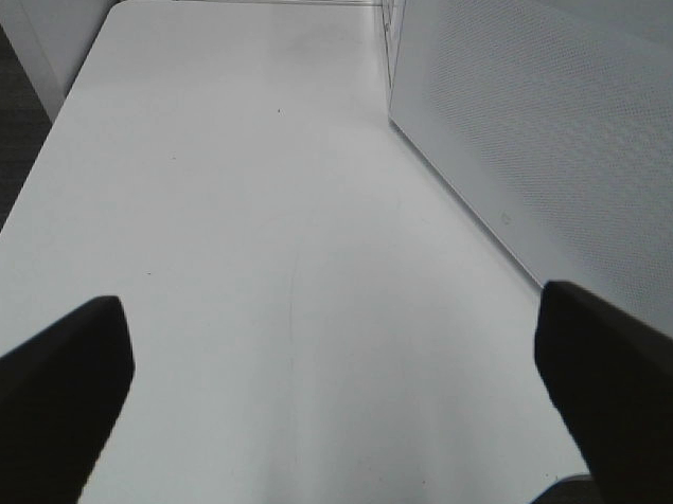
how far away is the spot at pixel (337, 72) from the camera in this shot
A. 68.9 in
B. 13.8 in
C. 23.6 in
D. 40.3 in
C
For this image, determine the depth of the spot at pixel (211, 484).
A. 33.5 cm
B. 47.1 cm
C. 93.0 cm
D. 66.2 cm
A
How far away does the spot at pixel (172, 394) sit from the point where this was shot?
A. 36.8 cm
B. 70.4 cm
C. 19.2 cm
A
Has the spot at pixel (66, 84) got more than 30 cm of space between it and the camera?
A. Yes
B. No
A
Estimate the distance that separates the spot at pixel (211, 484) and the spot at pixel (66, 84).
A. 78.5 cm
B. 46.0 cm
B
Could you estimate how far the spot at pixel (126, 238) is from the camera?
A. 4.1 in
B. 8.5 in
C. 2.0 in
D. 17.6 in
D
